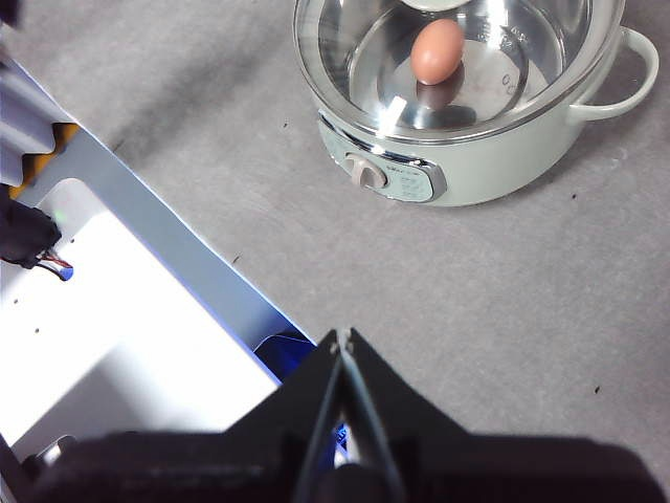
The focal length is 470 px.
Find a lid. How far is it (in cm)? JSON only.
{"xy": [529, 49], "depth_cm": 43.6}
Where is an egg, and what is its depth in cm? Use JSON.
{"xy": [436, 57], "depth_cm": 40.7}
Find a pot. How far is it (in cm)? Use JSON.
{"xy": [468, 138], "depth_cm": 32.1}
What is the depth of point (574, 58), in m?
0.330
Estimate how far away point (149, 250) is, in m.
0.508
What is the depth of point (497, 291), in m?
0.418
